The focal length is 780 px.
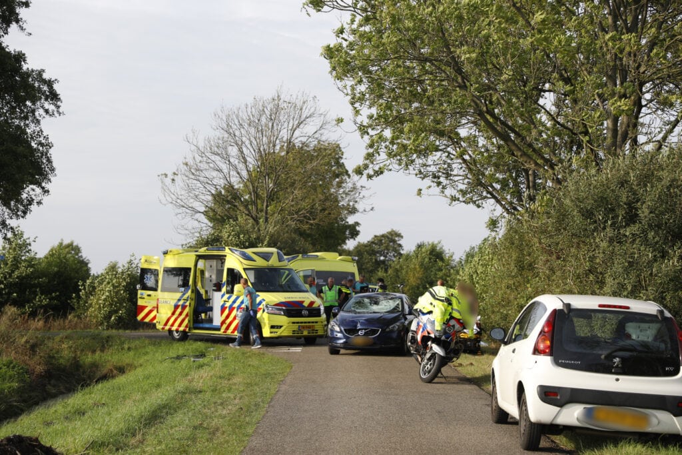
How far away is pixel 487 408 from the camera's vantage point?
1066cm

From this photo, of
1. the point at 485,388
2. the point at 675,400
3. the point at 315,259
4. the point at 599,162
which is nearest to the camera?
the point at 675,400

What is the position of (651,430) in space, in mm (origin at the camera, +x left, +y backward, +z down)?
(-2850, -7191, 1867)

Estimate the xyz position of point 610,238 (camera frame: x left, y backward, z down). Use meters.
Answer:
(-4.73, -13.73, 0.20)

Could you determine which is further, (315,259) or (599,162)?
(315,259)

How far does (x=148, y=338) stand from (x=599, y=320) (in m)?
19.2

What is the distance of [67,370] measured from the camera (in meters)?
21.4

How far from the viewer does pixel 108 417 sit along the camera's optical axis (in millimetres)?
10891

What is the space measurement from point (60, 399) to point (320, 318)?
22.0ft

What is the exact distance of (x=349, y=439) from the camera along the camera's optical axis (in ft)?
27.5

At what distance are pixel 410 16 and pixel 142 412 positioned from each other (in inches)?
512

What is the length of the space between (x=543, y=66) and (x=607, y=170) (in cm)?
814

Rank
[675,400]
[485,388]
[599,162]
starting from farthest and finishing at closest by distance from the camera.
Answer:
[599,162]
[485,388]
[675,400]

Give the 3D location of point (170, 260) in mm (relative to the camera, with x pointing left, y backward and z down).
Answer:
(4988, -22844, 953)

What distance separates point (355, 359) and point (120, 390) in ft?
16.4

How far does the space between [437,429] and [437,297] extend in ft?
15.3

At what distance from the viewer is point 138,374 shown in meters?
17.7

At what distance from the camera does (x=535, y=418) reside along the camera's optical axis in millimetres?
7492

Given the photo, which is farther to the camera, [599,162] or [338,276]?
[338,276]

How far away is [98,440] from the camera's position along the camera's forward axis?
8.25 metres

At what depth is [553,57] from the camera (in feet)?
69.8

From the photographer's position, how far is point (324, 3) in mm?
21750

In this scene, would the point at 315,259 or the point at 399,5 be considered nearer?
the point at 399,5
